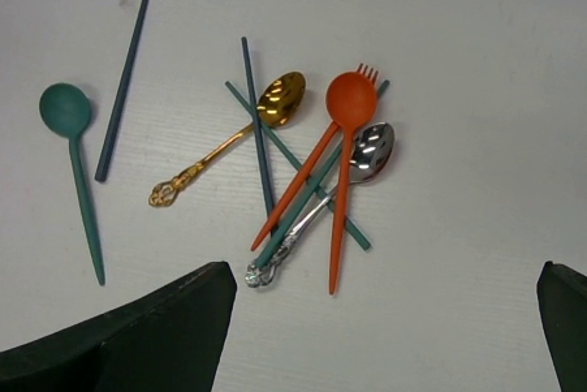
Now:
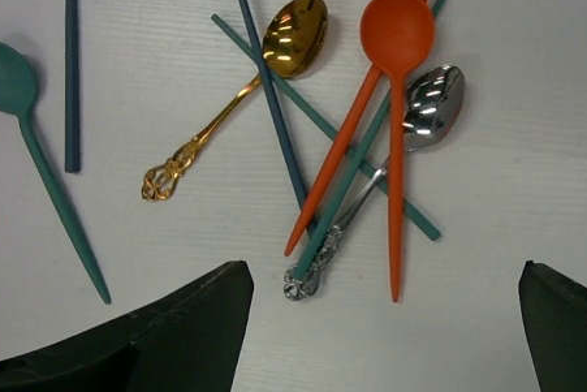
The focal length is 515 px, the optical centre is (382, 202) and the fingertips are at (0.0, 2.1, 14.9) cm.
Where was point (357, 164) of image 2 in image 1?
[313, 188]
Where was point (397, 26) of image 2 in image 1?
[351, 94]
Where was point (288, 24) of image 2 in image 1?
[278, 87]
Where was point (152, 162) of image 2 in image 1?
[162, 178]
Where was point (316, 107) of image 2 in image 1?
[290, 148]
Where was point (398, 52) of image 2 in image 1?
[351, 112]
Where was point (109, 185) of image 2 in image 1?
[125, 193]
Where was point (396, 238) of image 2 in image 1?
[336, 246]
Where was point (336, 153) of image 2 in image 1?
[298, 180]
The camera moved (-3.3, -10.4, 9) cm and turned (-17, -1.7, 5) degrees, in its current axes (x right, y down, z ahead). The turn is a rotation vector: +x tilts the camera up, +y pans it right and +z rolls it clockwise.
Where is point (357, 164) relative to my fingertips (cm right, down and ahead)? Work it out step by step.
Same point in image 1: (313, 188)
Lens distortion: small
Without the rotation = (313, 188) rotated by (17, 1.7, -5) degrees = (317, 36)
Shift in y = 36 - 164 = -128 px
Pixels from centre = 36 - 202 = -166 px
Depth = (focal length * move down - pixels from centre * move ahead) / shift = (515 * (-10.4) - (-166) * 9) / (-128) = (-5356 - (-1494)) / (-128) = -3862 / (-128) = 30.2 cm
Right of the camera = (x - centre x) * depth / focal length = (357 - 382) * 30.2 / 515 = -1.5 cm
Down from the camera = (y - centre y) * depth / focal length = (164 - 202) * 30.2 / 515 = -2.2 cm
From the fingertips = (right, down, depth) - fingertips = (-1.5, -2.2, 30.2) - (0.0, 2.1, 14.9) = (-1.5, -4.3, 15.3) cm
Would the fingertips close on that exact spot? no
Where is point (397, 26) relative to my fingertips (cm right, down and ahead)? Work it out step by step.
Same point in image 1: (351, 94)
Lens distortion: small
Without the rotation = (351, 94) rotated by (17, 1.7, -5) degrees = (346, -78)
Shift in y = -78 - 26 = -104 px
Pixels from centre = -78 - 202 = -280 px
Depth = (focal length * move down - pixels from centre * move ahead) / shift = (515 * (-10.4) - (-280) * 9) / (-104) = (-5356 - (-2520)) / (-104) = -2836 / (-104) = 27.3 cm
Right of the camera = (x - centre x) * depth / focal length = (397 - 382) * 27.3 / 515 = 0.8 cm
Down from the camera = (y - centre y) * depth / focal length = (26 - 202) * 27.3 / 515 = -9.3 cm
From the fingertips = (right, down, depth) - fingertips = (0.8, -9.3, 27.3) - (0.0, 2.1, 14.9) = (0.8, -11.4, 12.4) cm
Would the fingertips close on that exact spot? no
